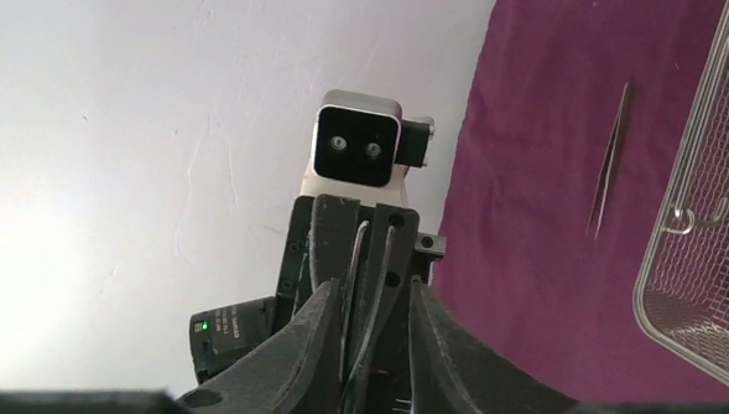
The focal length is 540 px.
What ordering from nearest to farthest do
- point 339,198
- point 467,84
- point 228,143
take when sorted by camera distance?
point 339,198 < point 228,143 < point 467,84

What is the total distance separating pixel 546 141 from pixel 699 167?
234 mm

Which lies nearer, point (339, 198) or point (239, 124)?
point (339, 198)

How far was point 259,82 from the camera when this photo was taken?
0.654m

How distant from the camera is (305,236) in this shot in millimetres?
257

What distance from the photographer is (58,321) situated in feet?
2.192

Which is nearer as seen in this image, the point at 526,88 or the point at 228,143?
the point at 526,88

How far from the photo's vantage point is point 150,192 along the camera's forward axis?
65.5 cm

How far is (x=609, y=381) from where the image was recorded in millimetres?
423

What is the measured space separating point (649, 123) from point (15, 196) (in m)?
0.652

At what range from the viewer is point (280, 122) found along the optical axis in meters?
0.676

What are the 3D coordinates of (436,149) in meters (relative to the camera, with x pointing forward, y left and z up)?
(0.752, -0.101, 0.080)

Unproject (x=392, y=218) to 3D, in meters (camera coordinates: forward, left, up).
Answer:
(0.253, -0.014, -0.006)

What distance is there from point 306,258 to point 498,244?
384 millimetres

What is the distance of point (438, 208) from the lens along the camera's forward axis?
78.1cm

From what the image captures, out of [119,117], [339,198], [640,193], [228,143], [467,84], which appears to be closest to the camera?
[339,198]

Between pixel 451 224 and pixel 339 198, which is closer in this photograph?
pixel 339 198

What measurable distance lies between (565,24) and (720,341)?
13.44 inches

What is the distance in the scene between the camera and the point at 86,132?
0.614 metres

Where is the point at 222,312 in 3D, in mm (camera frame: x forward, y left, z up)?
(325, 87, -65)

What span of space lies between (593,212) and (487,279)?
0.174 metres

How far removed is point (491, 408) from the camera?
6.7 centimetres

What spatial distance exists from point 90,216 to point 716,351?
637mm
